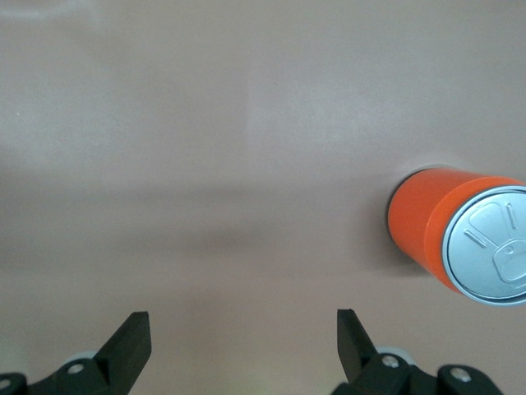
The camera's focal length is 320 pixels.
Q1. Along the gripper's forward direction, how far do the fingertips have left to the orange can? (in centimeters)
A1. The orange can: 24.8 cm.

Q2. to point at the orange can how must the gripper move in left right and up down
(in centimeters)
A2. Translate 26.2 cm right and 0.3 cm up.

